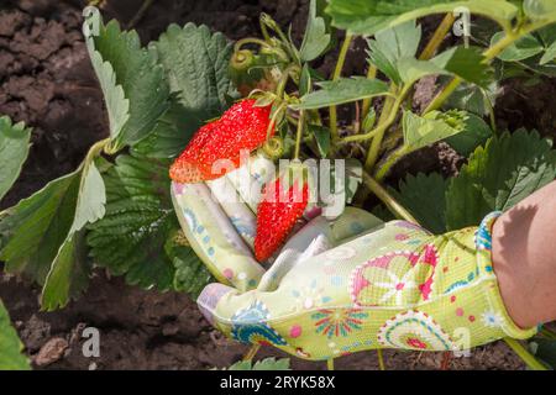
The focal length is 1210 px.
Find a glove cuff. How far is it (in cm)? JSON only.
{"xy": [493, 279], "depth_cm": 68.2}
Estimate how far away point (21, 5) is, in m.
0.89
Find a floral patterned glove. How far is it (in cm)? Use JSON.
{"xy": [373, 295], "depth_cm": 72.1}
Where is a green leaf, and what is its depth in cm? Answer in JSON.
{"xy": [74, 243], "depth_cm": 80.1}
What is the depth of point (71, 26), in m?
0.89
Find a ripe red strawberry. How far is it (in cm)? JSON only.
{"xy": [223, 142], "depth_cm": 76.4}
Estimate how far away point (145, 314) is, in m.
0.89
